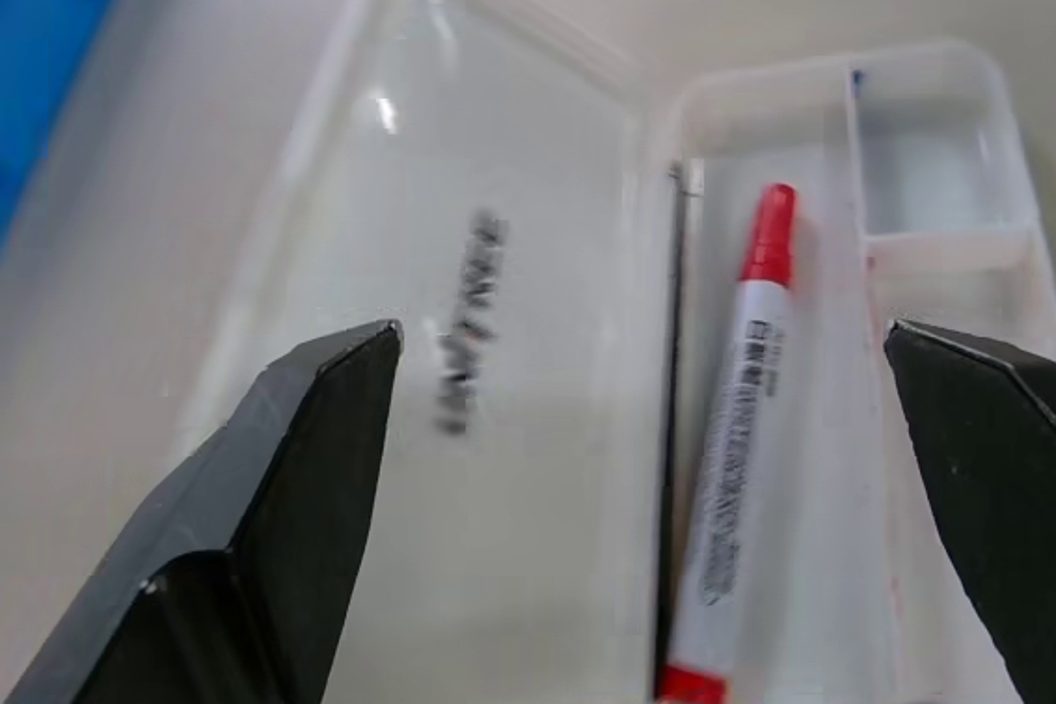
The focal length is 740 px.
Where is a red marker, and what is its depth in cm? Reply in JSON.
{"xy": [740, 447], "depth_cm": 16.5}
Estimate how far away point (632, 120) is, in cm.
21.9
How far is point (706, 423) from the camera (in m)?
0.175
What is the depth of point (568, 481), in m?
0.159
